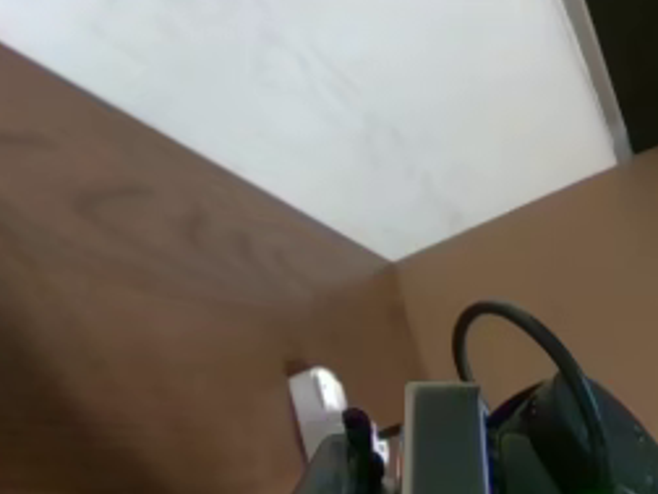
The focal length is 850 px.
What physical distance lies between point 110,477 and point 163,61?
0.31 metres

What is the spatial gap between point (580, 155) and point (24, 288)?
746 mm

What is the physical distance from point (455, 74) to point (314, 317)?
305mm

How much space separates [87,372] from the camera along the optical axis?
1.830 feet

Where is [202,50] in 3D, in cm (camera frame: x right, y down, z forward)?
(-9.7, -15.5, 67.8)

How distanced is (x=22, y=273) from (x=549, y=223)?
778 mm

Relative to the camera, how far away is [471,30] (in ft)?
2.45

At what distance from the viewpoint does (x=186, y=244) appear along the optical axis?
74.1 cm

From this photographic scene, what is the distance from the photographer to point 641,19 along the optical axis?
33.25 inches

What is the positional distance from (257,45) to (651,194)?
638 millimetres

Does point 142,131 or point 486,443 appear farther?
point 142,131

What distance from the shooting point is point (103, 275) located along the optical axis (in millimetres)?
614

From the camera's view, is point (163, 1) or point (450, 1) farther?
point (450, 1)

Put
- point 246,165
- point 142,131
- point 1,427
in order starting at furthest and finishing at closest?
1. point 246,165
2. point 142,131
3. point 1,427

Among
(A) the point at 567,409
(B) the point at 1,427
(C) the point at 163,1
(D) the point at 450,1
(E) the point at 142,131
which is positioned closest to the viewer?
(A) the point at 567,409

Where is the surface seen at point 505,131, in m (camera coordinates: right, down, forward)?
(0.203, -0.132, 0.951)

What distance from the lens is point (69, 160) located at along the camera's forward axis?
631mm

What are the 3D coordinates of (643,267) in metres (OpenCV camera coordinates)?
(0.413, 0.028, 1.075)

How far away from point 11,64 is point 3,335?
207 mm

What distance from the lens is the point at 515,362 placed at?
1.13 meters

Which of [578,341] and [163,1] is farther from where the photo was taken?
[578,341]

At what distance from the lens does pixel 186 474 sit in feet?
2.00

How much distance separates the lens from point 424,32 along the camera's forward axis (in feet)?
2.40
